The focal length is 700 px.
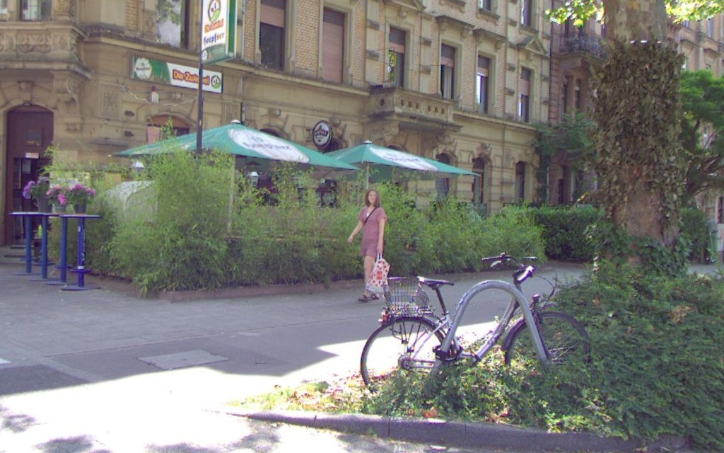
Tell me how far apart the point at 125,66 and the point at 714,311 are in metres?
13.1

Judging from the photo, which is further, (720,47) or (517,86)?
(720,47)

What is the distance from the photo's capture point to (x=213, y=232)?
11035 mm

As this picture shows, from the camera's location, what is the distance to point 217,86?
17574mm

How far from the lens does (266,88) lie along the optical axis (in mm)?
19309

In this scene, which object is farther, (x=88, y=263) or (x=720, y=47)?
(x=720, y=47)

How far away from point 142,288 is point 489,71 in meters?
20.8

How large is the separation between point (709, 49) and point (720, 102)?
19.9 meters

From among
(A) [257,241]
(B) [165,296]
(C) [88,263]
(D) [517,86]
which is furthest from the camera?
(D) [517,86]

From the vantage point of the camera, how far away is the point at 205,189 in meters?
11.0

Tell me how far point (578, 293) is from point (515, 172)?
75.8 feet

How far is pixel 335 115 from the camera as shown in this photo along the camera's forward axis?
70.3ft

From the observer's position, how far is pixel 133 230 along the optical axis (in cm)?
1120

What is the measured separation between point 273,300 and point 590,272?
4.96 metres

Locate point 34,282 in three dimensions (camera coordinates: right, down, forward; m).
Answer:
(-5.67, 0.94, 11.53)

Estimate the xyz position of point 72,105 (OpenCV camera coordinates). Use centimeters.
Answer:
(-648, -262, 1498)

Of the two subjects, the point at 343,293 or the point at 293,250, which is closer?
the point at 343,293

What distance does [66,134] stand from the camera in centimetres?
1519

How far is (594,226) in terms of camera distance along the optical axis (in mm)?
8045

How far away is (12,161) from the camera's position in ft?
51.0

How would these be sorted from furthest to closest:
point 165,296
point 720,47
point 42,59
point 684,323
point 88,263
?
point 720,47, point 42,59, point 88,263, point 165,296, point 684,323

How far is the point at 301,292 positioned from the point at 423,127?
1325 cm

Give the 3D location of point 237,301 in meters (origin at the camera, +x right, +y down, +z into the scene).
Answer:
(-1.86, 1.09, 10.33)
